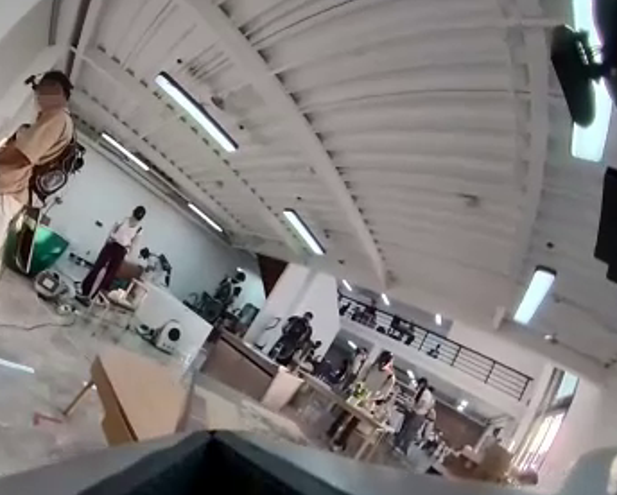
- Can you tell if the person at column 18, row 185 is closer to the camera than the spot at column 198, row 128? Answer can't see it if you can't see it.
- yep
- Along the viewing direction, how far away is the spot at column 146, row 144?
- 399 cm
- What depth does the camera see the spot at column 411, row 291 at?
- 440 cm
